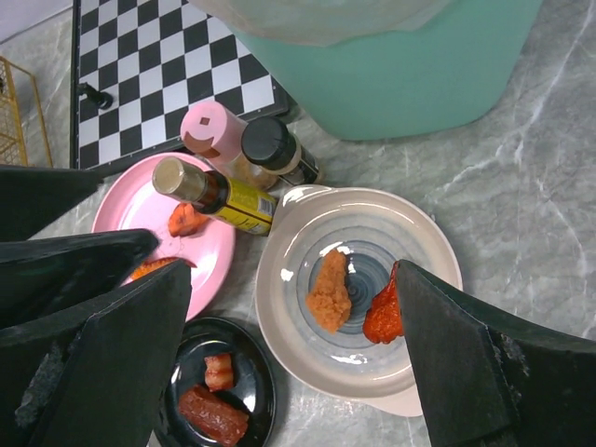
Horizontally, is the gripper on the left of the black plate at 209,335? -> no
Is the gold-capped sauce bottle within a 80 mm straight-line reach from the fingertips of the gripper? -> no
If the gold-capped sauce bottle stays put, which way does the pink plate at 131,205 go to reach it, right or left? -> right
The gold-capped sauce bottle is fixed in place. Closer to the camera or farther from it: which way does the pink plate at 131,205 have to go to reach it? -> closer
If the robot picked up the gold-capped sauce bottle, which way would it have to carry it in the image to reach the black plate at 209,335, down or up? -> down
Assuming the pink plate at 131,205 stays put, should the black plate at 209,335 be carried down or up in the picture to reach it? -> up
